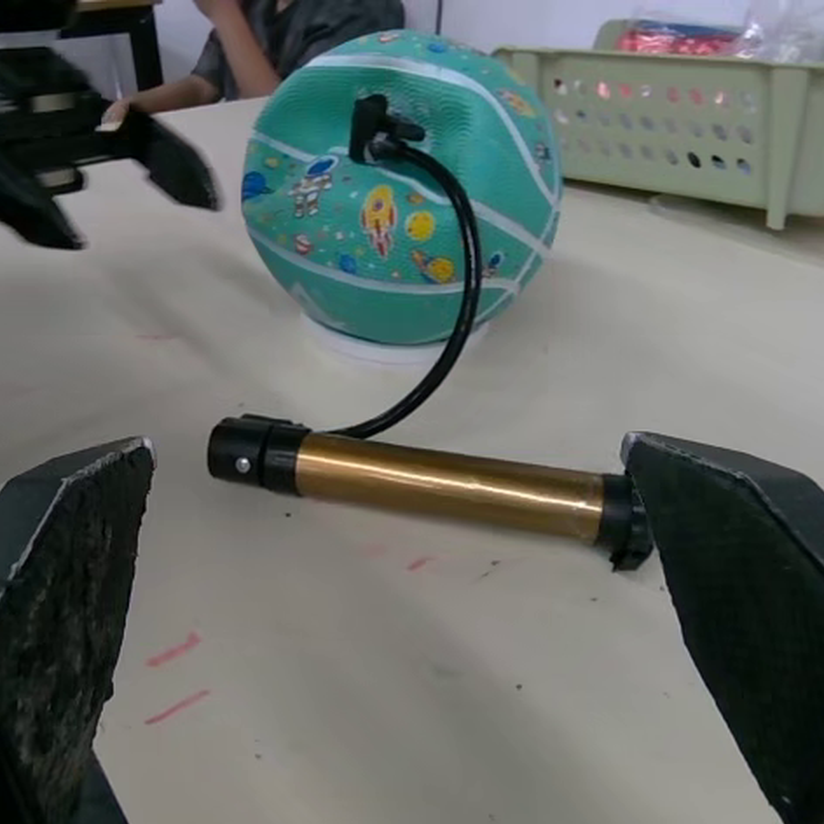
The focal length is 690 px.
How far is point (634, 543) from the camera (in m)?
0.266
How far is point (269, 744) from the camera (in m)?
0.214
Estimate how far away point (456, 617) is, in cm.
25.3
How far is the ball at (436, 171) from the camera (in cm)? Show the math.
Actual span ≈ 16.4 cm
Opposite edges: (262, 259), (546, 117)
Span in the image = √((546 − 262)² + (259 − 117)²) = 318 px
Depth = focal length × actual span / span in the image = 690 × 16.4 / 318 = 35.6 cm
